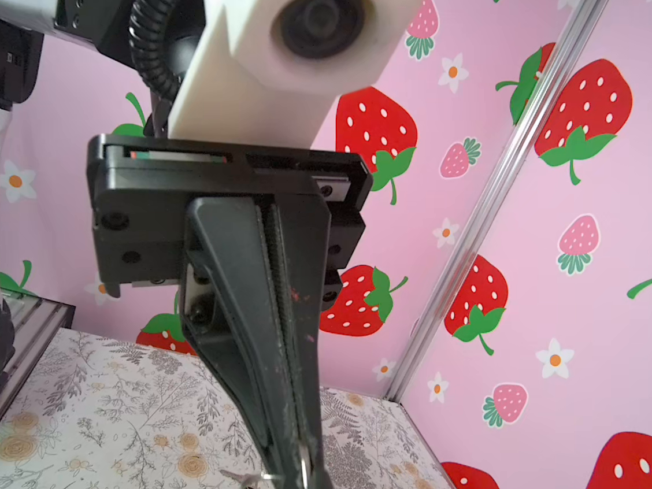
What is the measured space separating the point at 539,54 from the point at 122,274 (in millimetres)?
917

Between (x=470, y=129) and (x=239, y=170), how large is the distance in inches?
30.97

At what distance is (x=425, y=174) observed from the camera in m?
0.82

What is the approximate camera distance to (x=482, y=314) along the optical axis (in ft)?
2.66

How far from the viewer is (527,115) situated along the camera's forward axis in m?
0.83

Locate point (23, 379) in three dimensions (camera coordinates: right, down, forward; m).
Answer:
(-0.419, 0.175, 0.507)

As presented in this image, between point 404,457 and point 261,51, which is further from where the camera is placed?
point 404,457

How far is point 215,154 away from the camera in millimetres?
134

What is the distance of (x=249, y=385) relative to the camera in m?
0.12

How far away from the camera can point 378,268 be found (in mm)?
853

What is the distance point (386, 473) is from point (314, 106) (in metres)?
0.67

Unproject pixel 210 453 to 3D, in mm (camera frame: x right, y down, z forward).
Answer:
(-164, 278, 526)

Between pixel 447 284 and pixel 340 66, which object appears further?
pixel 447 284

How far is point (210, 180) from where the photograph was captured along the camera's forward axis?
122 mm

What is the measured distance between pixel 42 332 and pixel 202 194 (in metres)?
0.66

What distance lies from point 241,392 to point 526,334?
2.340 ft

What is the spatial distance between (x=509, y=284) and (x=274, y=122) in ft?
2.47

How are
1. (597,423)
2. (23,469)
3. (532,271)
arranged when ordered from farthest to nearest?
(532,271)
(597,423)
(23,469)

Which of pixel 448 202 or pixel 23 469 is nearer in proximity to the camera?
pixel 23 469

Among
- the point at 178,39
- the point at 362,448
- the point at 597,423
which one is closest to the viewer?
the point at 178,39

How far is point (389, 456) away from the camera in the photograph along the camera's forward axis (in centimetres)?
69.8

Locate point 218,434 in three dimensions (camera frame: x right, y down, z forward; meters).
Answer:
(-0.163, 0.271, 0.566)

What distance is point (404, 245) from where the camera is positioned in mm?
856
